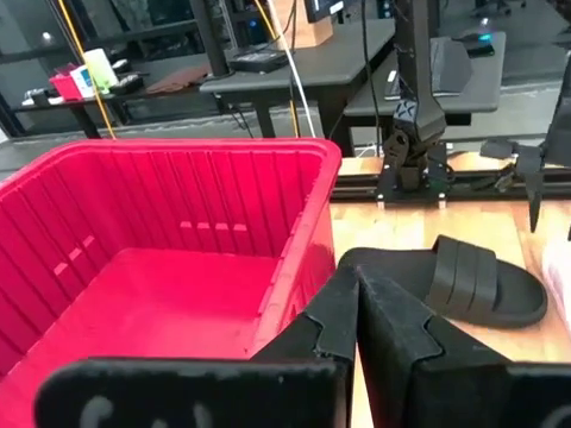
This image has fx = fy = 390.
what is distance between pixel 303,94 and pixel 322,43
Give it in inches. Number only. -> 15.4
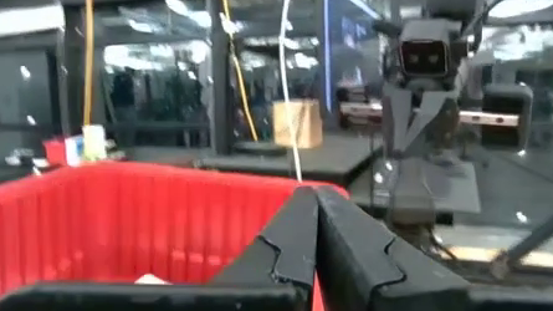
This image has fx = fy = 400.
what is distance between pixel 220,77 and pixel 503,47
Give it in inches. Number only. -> 127.6
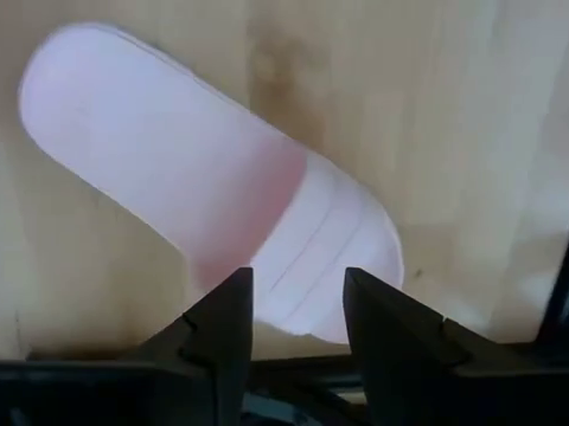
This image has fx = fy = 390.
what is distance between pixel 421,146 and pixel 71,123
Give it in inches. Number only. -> 7.8
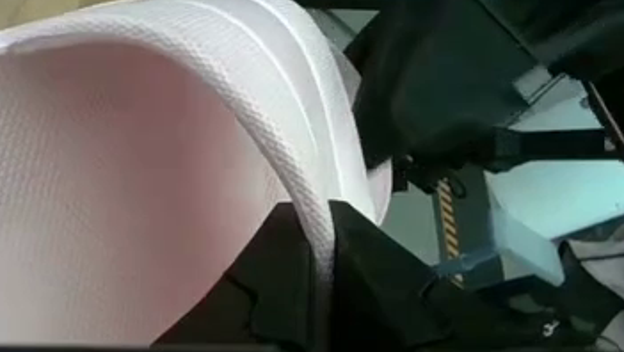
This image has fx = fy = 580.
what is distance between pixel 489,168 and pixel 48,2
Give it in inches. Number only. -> 25.9
